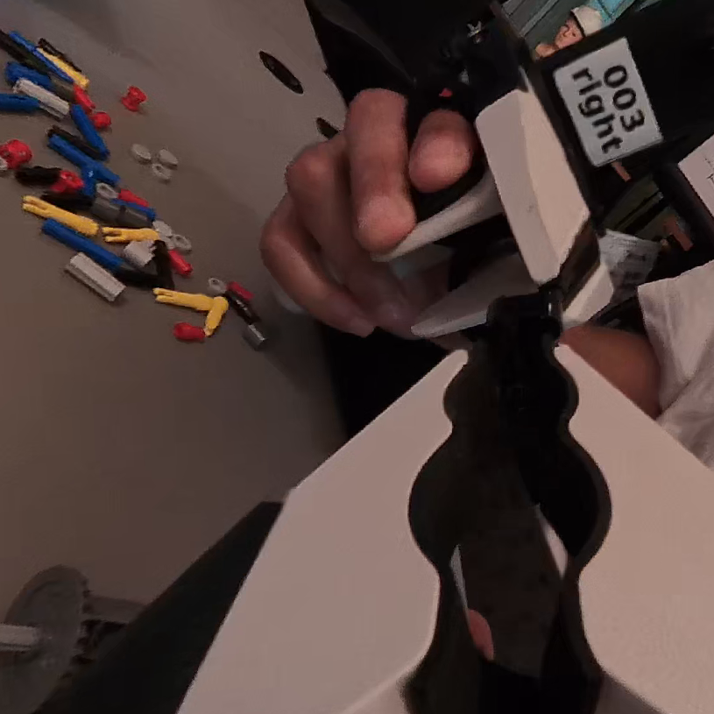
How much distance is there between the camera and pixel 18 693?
147 millimetres

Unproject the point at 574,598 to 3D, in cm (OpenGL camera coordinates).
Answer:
(2.5, -2.8, -7.5)

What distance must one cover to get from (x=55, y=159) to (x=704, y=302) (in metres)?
0.363

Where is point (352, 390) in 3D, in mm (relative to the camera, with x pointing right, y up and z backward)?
(3, -15, -302)

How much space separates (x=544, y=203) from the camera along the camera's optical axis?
15.4cm

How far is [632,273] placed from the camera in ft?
3.756

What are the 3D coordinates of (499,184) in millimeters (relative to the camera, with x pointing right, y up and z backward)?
(35, 39, -163)

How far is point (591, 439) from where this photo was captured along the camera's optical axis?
0.102 m

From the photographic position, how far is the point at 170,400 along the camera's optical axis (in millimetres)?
245

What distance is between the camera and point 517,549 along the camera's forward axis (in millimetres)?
280

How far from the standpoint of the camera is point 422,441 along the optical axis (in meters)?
0.107

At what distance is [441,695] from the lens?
0.068 metres

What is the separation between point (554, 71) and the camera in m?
0.268
